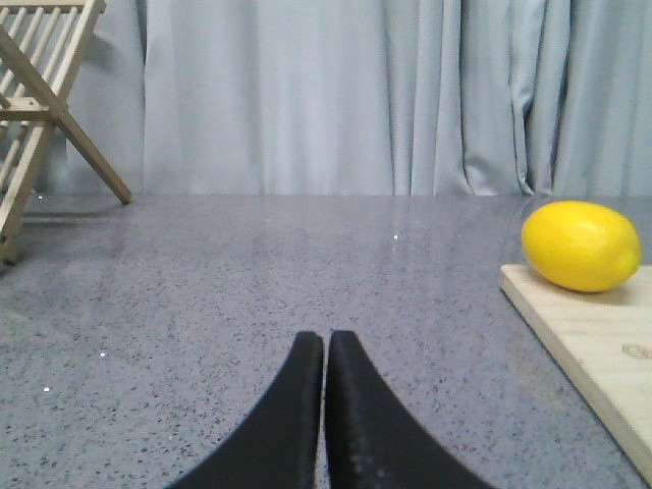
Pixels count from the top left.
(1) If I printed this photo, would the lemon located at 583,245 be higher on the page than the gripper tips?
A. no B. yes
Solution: B
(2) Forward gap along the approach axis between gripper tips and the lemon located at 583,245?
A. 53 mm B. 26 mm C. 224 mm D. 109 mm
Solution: C
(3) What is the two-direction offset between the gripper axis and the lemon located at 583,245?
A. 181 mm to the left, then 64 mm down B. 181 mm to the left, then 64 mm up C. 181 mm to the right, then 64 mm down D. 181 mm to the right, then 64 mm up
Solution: C
